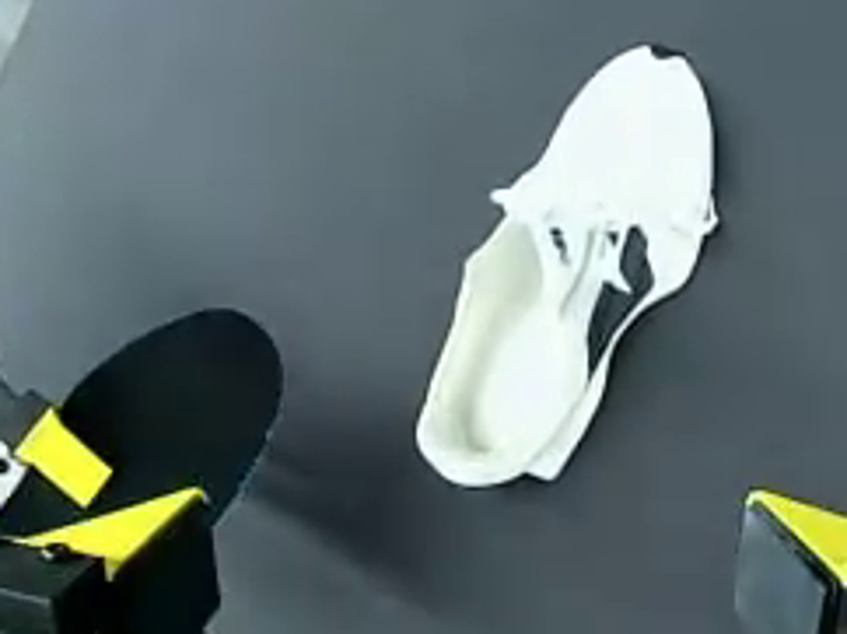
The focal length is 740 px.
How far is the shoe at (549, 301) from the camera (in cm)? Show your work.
Real span ≈ 27.7 cm
Opposite edges: (437, 472), (696, 80)
Apparent span = √((696 - 437)² + (472 - 80)²) = 470 px
Distance = focal length · real span / apparent span = 740 · 27.7 / 470 = 43.6 cm
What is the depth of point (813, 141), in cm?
44.3
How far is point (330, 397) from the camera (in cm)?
53.0
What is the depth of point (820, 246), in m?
0.433
